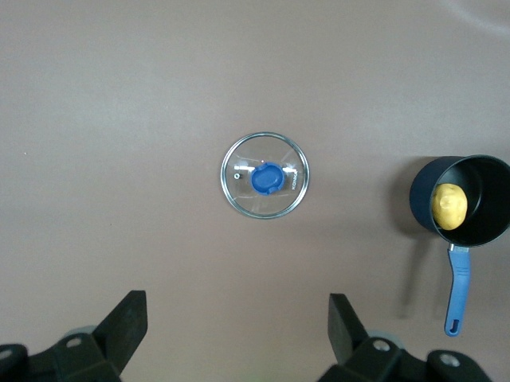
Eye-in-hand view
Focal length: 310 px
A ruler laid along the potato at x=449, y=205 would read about 89 mm.
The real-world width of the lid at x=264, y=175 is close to 173 mm.
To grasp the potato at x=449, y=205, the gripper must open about 61 mm.
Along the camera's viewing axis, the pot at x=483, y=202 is 611 mm out.
